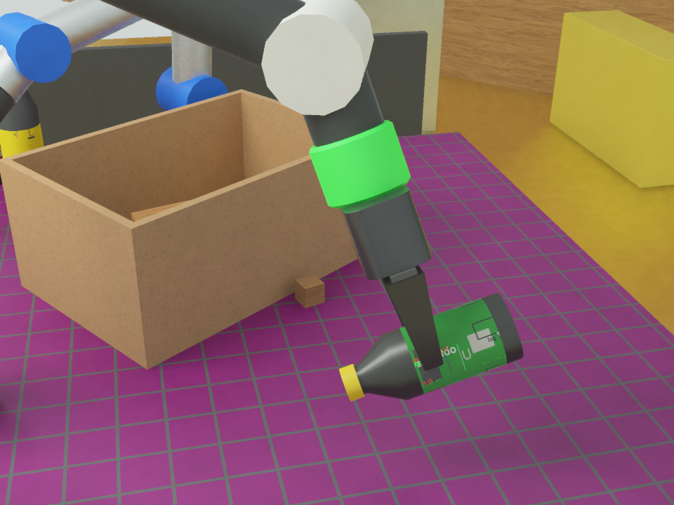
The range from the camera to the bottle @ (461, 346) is 28.0 in.
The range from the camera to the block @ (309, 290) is 40.4 in.
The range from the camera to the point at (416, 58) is 68.8 in.
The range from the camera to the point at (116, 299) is 35.9 in.
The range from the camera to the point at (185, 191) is 47.7 in.
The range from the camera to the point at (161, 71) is 64.4 in.
